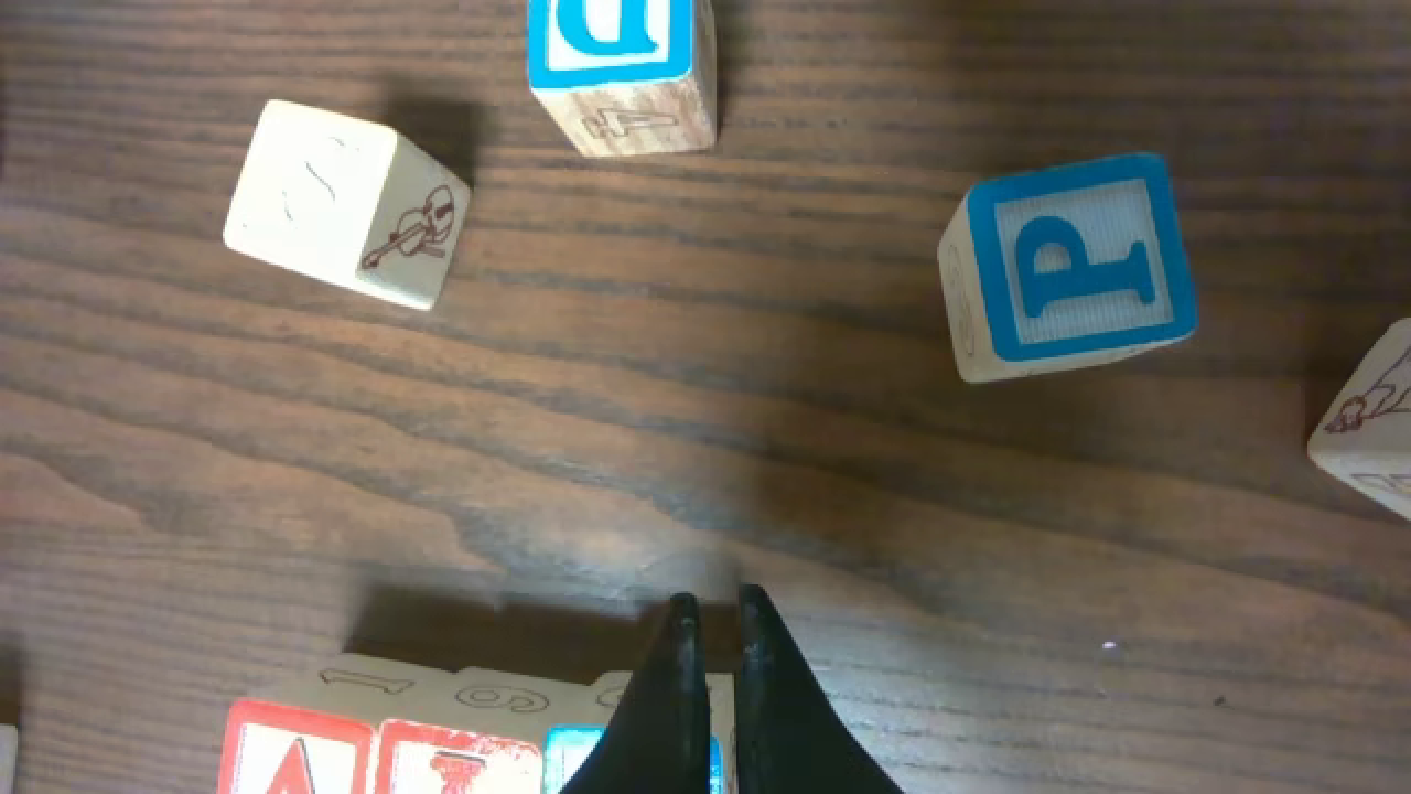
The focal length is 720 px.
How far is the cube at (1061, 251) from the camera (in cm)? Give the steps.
Physical span ~ 3.0 cm
Opposite edges: (1047, 171), (1082, 364)
Span in pixels = sqrt((1082 - 1047)**2 + (364 - 171)**2) = 196 px
Depth = focal length * physical span / span in pixels = 720 * 3.0 / 196 = 11.0 cm
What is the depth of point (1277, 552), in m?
0.126
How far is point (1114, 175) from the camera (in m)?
0.108
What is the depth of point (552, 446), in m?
0.150
